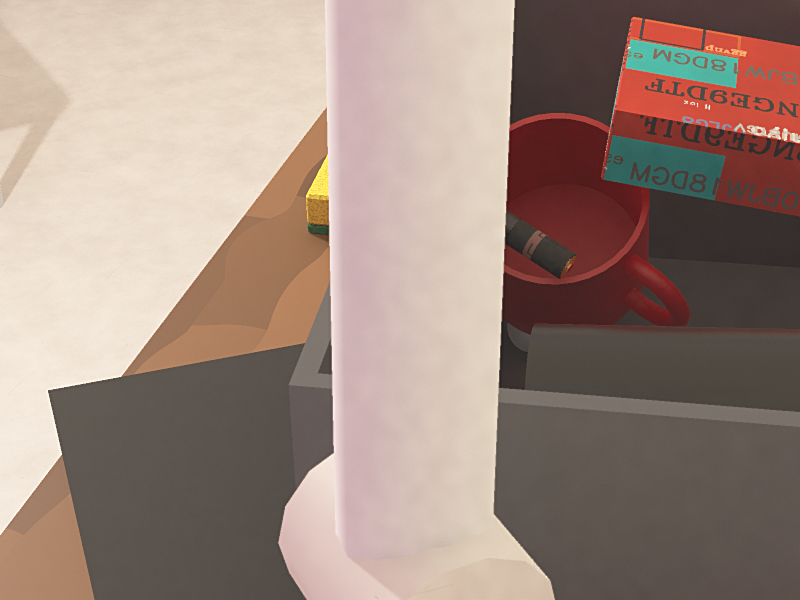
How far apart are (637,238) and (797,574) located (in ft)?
0.806

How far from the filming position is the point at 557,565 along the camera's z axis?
620 mm

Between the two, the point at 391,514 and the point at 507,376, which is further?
the point at 507,376

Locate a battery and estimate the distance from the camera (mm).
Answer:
[537, 246], 805 mm

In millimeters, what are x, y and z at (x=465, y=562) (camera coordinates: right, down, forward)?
(19, 75, 485)

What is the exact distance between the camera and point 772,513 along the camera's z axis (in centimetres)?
59.0

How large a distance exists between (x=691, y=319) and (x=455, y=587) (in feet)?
1.568

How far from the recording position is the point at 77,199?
2710 mm

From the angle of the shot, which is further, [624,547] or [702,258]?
[702,258]

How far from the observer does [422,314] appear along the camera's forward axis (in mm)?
448

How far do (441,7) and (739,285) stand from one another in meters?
0.593

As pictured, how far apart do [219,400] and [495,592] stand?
0.410 m

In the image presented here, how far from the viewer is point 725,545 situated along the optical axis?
0.601 m

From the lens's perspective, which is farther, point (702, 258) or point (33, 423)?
point (33, 423)

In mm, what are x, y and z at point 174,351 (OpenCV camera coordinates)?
(-124, 28, 927)

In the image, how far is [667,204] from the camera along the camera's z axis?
3.193 feet

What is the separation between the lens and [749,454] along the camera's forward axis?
579mm

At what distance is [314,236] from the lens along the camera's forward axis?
1032mm
